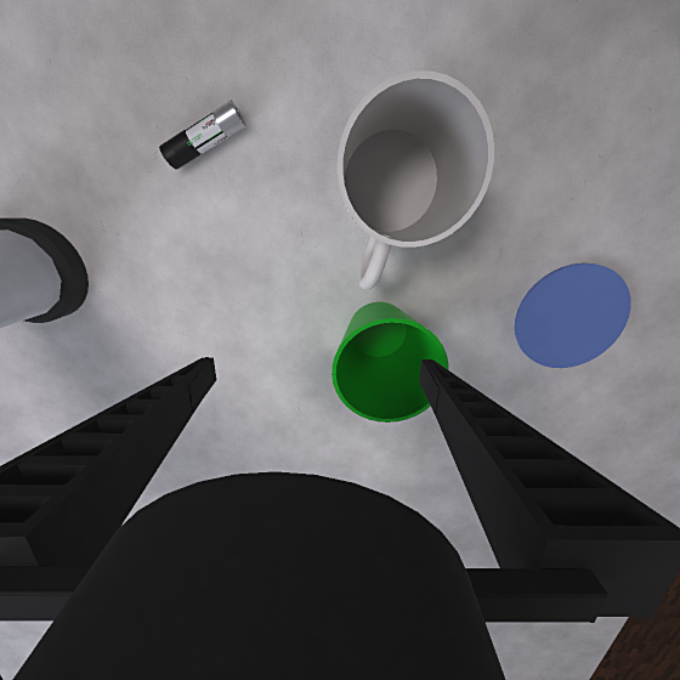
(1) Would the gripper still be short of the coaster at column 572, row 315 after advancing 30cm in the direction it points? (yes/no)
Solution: No
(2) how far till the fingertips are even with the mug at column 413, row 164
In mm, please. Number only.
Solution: 132
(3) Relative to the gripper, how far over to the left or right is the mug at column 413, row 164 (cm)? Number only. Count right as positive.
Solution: +7.0
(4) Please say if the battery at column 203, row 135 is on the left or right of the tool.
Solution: left
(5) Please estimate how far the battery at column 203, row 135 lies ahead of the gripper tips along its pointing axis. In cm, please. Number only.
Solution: 12.2
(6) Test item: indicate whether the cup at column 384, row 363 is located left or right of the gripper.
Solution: right
